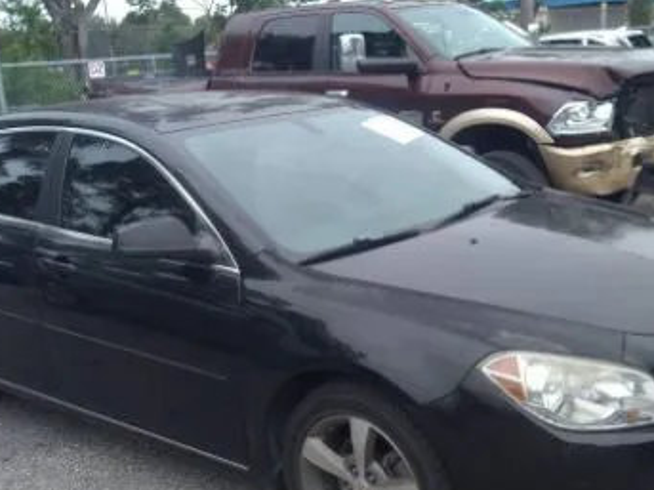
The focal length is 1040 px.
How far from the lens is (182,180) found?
3911 millimetres

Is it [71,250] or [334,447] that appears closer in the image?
[334,447]

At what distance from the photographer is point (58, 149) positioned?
4512mm

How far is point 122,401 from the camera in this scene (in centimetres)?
416

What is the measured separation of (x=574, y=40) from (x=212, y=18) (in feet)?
37.1

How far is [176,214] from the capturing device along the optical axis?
3.89 metres

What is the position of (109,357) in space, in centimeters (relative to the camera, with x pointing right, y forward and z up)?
(-85, 413, -44)

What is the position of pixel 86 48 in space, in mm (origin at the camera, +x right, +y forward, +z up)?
(-4594, 20398, 3759)

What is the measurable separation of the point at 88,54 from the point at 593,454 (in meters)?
19.7

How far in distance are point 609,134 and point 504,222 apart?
3.28m

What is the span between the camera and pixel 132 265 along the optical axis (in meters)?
3.97

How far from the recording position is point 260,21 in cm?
900

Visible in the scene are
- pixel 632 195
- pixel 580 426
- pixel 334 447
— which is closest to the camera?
pixel 580 426

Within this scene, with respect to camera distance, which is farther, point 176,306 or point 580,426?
point 176,306

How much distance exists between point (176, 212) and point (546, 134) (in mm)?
3780

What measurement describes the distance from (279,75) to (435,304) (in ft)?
19.0

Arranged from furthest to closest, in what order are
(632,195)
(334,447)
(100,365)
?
1. (632,195)
2. (100,365)
3. (334,447)

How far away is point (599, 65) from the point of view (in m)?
7.11

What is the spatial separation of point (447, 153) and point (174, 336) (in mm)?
1589

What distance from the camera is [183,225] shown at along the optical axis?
376cm

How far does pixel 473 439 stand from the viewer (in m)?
2.98

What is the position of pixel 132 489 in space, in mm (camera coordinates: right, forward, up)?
(-788, 4256, -992)

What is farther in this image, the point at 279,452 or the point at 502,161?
the point at 502,161
